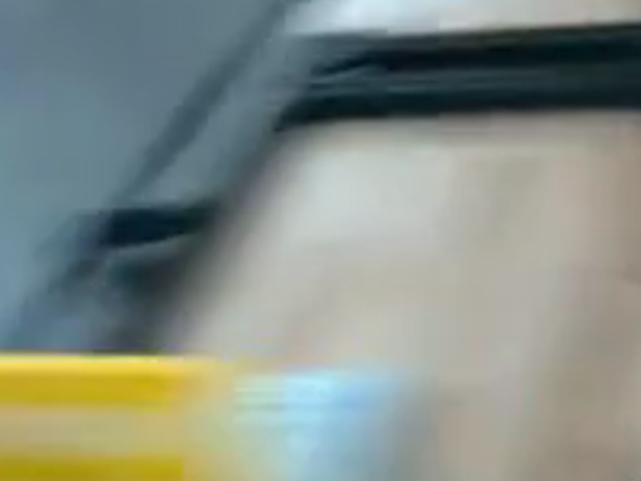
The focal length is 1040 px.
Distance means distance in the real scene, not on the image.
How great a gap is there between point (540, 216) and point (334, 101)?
0.622 feet

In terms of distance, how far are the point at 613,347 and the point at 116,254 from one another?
0.949 feet

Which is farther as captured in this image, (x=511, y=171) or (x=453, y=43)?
(x=453, y=43)

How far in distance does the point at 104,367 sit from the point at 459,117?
17.57 inches

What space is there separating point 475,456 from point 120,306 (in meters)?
0.234

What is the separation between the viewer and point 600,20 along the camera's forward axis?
0.660 meters

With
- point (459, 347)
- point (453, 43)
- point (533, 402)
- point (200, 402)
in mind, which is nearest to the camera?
point (200, 402)

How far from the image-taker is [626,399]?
42.6 cm

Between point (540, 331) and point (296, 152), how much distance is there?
241 mm

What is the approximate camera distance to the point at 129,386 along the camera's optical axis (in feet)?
0.747

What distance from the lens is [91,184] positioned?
2568 mm

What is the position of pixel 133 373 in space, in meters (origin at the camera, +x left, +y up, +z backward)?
(0.037, -0.028, -0.227)

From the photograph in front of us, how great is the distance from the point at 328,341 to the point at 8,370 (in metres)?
0.288

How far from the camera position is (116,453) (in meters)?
0.231

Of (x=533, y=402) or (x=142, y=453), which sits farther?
(x=533, y=402)

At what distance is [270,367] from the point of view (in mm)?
518

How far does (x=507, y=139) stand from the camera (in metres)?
0.612

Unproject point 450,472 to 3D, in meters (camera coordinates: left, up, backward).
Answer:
(-0.053, -0.096, -0.428)

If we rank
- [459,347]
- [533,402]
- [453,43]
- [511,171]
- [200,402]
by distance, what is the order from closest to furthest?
[200,402] → [533,402] → [459,347] → [511,171] → [453,43]

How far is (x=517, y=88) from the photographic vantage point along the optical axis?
2.063 ft

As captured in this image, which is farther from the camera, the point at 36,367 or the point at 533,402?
the point at 533,402

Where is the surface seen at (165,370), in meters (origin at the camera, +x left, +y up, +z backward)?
(0.030, -0.027, -0.226)

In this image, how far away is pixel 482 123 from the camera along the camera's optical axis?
2.075ft
